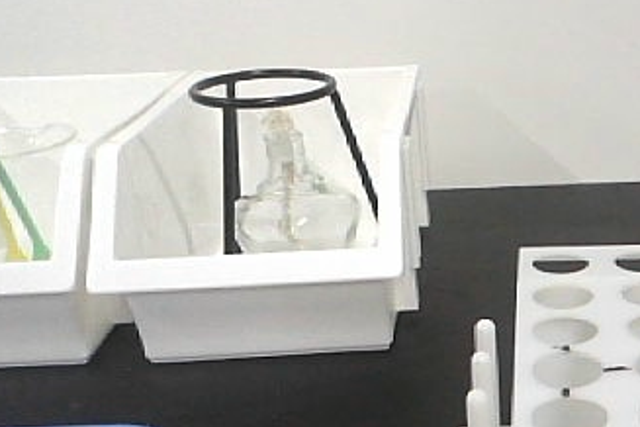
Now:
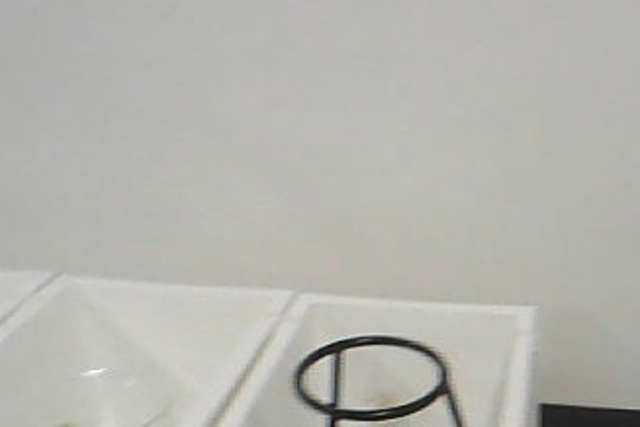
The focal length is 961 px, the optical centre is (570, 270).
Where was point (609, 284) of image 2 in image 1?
[486, 58]
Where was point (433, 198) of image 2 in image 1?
out of view
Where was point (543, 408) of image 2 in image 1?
[438, 190]
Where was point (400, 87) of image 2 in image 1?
out of view
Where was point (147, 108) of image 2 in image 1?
out of view
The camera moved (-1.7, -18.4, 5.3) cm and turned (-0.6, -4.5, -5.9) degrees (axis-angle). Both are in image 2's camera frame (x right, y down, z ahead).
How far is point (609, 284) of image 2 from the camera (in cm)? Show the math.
Match in image 1: (486, 58)
Lens distortion: small
With the camera's turn undone = (486, 58) rotated by (0.6, 4.5, 5.9) degrees = (584, 44)
Disparity in y = 44 - 284 = -240 px
Pixels from centre = 44 - 270 = -226 px
Depth = (focal length × move down - pixels from centre × move ahead) / disparity = (961 × (-18.4) - (-226) × 5.3) / (-240) = (-17682.4 - (-1197.8)) / (-240) = -16484.6 / (-240) = 68.7 cm
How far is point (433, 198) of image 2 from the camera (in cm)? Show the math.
Match in image 1: out of view, so can't triangulate
Depth ≈ 67.1 cm
